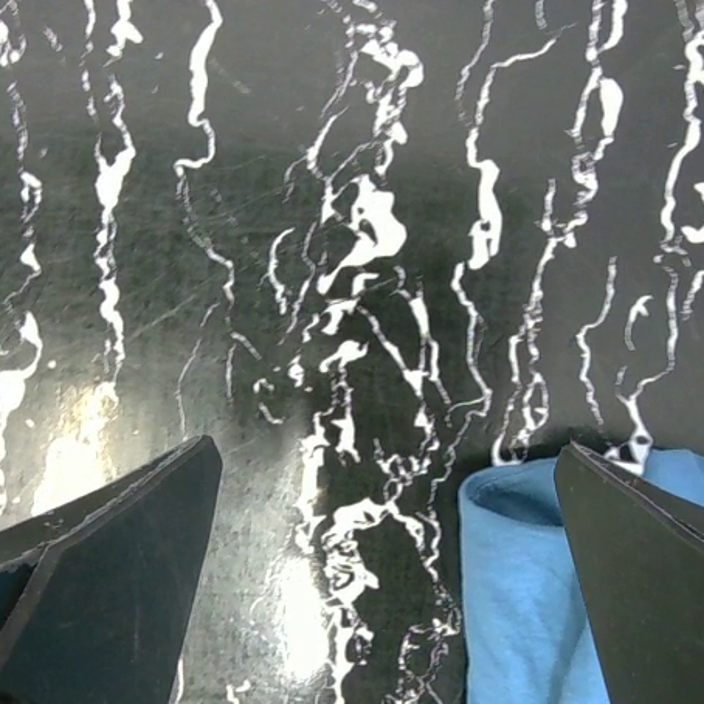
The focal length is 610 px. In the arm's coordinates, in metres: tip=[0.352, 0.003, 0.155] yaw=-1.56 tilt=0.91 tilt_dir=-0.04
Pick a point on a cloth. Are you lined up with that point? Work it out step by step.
Cloth: at (534, 673)
Spot straight below the gripper: (365, 430)
Offset right in the image ≈ 0.066 m
Offset up in the image ≈ -0.098 m
Image right, in the arm's axes = (cos(yaw), sin(yaw)) = (cos(-1.56), sin(-1.56)) = (0.011, -1.000)
Image up, in the arm's axes = (-sin(yaw), cos(yaw)) = (1.000, 0.011)
Move = offset right × image right + offset up × image up = 0.066 × (0.011, -1.000) + (-0.098) × (1.000, 0.011) = (-0.097, -0.067) m
Goal = tip + move = (0.352, 0.003) + (-0.097, -0.067) = (0.255, -0.064) m
Distance to move = √((-0.097)² + (-0.067)²) = 0.118 m
Lined up (within 0.02 m)? 0.118 ≥ 0.02, so no
